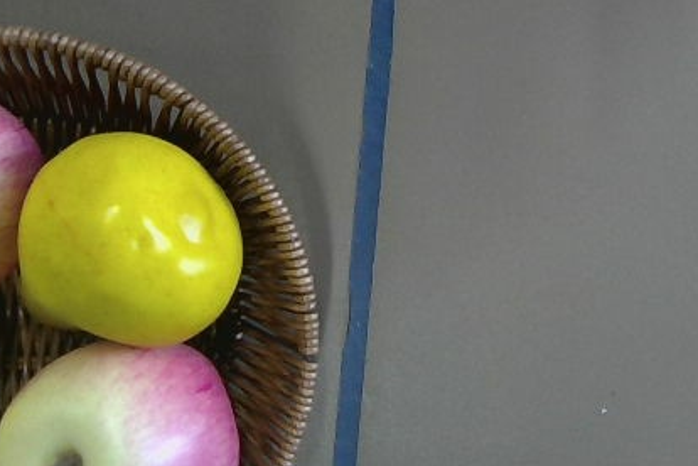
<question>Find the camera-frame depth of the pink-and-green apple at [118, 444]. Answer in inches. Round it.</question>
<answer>10 in</answer>
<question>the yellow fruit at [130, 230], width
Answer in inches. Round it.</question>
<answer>3 in</answer>
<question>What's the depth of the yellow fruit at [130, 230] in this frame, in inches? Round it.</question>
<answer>10 in</answer>
